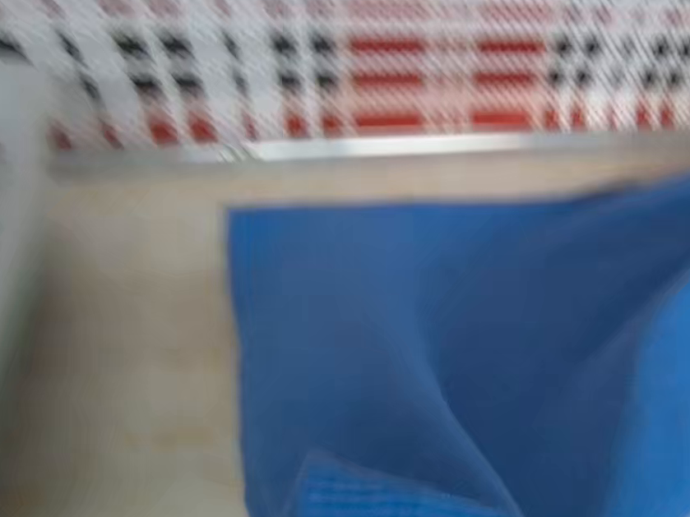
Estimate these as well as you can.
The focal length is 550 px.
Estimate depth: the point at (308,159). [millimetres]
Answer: 514
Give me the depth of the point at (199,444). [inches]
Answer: 14.8
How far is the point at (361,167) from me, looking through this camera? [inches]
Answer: 20.0
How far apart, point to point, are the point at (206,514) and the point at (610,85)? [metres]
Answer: 0.505
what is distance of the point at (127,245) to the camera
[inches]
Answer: 18.4
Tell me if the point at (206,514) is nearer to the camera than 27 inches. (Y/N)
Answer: Y
